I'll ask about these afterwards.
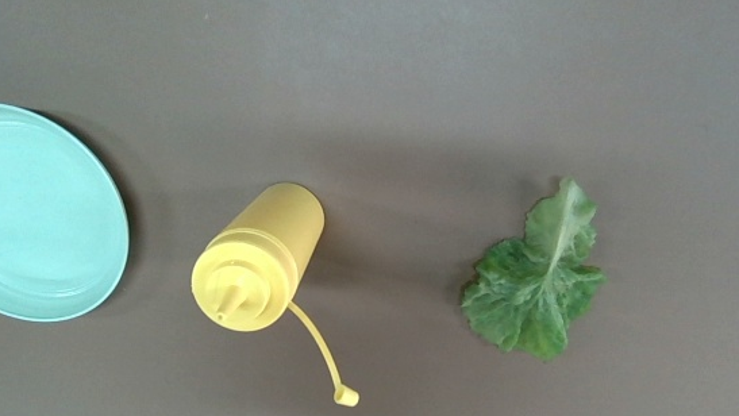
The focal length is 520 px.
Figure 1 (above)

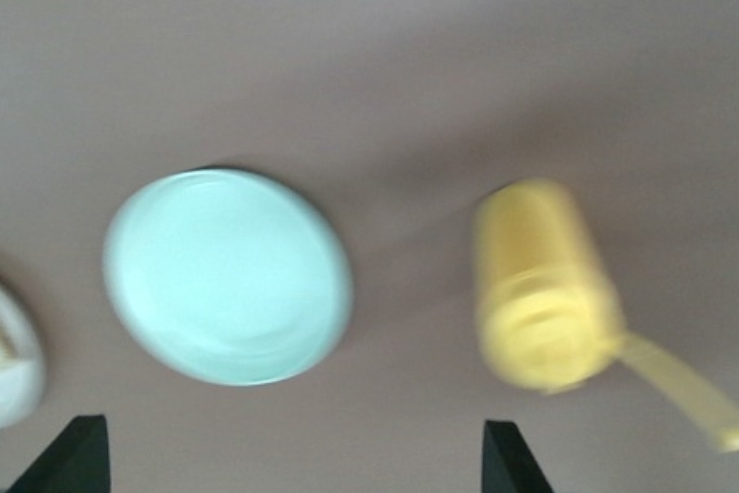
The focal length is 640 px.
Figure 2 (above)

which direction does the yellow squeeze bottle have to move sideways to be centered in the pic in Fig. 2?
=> Left.
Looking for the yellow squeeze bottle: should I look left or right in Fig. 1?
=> Left.
